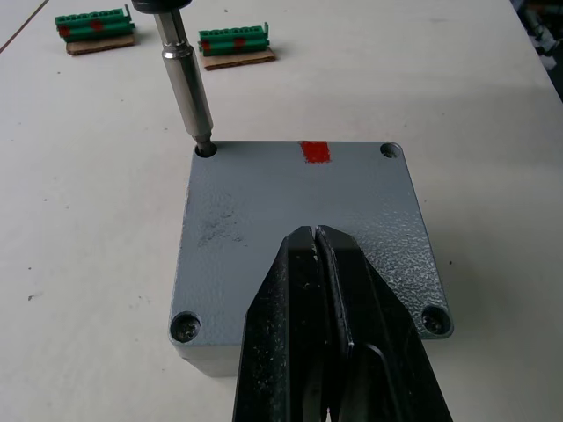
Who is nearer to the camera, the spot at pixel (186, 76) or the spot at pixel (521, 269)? The spot at pixel (186, 76)
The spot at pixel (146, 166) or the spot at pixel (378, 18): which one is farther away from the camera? The spot at pixel (378, 18)
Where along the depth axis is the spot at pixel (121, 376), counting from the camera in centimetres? About 13.4 centimeters
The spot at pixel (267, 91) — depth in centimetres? About 22.6 centimeters
